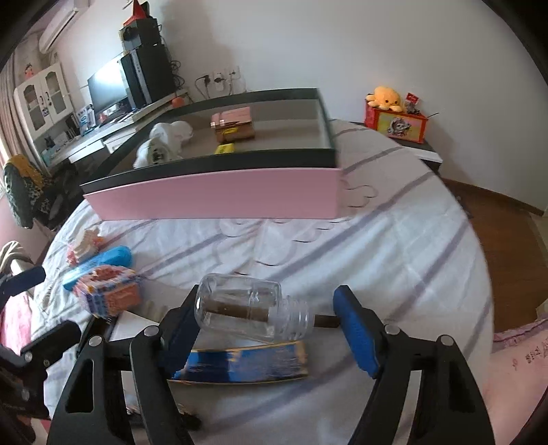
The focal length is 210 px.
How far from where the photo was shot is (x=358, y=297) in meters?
0.12

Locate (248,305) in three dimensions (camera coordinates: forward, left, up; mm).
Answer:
(88, 9, -31)

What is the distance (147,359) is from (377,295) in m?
0.12

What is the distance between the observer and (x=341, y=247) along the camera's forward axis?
14.1 centimetres

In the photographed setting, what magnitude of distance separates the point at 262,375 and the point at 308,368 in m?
0.03

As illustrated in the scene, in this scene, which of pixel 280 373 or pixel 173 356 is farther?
pixel 280 373

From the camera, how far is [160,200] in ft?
0.56

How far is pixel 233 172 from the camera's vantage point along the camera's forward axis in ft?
0.46

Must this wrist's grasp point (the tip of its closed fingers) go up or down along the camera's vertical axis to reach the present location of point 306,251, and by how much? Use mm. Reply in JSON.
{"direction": "up", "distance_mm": 25}

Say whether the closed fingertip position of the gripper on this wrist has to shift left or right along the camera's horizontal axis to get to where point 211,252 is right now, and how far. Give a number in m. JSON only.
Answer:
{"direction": "left", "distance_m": 0.045}

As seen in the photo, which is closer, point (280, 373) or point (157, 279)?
point (280, 373)

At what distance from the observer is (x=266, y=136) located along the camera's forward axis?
27.2 cm

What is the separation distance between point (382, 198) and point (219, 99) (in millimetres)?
299

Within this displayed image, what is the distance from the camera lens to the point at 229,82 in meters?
1.01

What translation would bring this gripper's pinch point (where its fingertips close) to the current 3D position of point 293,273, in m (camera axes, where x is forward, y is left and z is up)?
(0.004, -0.014, 0.012)

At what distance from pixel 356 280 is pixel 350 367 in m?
0.05

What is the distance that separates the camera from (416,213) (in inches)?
5.89

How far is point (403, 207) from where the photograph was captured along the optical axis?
0.16 metres

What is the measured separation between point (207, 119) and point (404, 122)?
1.00 metres

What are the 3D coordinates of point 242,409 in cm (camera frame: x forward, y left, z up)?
(8.1, 1.4, -9.0)

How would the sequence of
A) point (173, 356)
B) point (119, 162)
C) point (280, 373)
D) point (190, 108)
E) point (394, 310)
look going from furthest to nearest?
point (190, 108) > point (119, 162) > point (394, 310) > point (280, 373) > point (173, 356)

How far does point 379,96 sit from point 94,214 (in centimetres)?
116.9

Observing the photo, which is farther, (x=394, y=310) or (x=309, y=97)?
(x=309, y=97)

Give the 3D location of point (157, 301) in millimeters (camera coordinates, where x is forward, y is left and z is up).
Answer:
(131, 80, -48)

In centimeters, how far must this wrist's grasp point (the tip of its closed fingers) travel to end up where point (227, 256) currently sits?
4.3

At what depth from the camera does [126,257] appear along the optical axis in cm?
15.2

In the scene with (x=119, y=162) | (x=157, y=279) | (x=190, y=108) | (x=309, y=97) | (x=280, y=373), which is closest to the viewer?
(x=280, y=373)
